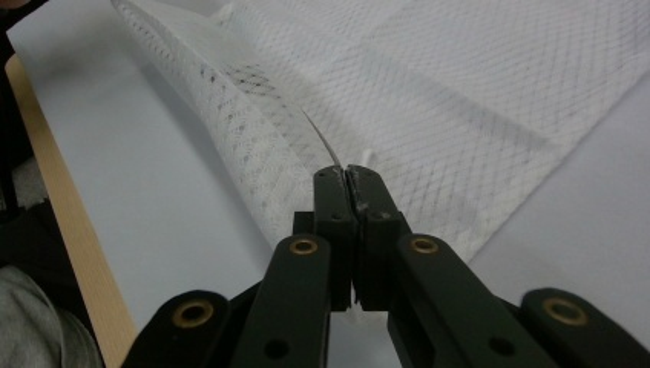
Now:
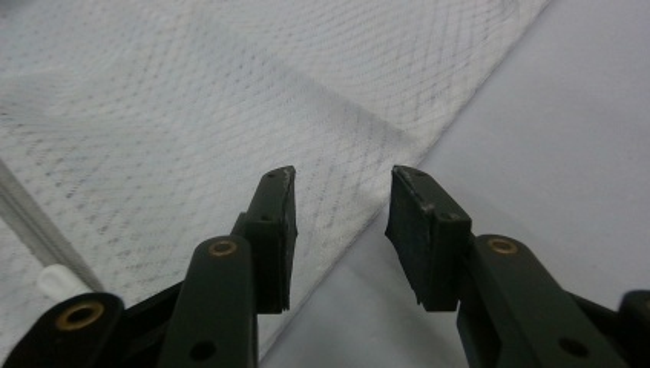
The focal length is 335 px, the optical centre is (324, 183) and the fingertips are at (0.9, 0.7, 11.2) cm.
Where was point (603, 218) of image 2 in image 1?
out of view
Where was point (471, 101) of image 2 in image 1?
[604, 120]
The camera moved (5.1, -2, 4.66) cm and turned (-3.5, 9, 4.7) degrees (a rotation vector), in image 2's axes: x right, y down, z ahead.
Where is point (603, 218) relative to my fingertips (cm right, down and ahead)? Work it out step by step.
Match in image 1: out of view, so can't triangulate
Depth by eye ≈ 11.2 cm
Right of the camera = (x - centre x) × depth / focal length = (603 - 324) × 11.2 / 335 = 9.3 cm
Down from the camera = (y - centre y) × depth / focal length = (218 - 183) × 11.2 / 335 = 1.2 cm
Offset = (right, down, depth) - fingertips = (9.3, 1.2, 11.2) - (0.9, 0.7, 11.2) = (8.4, 0.5, 0.0) cm
Between the fingers? no
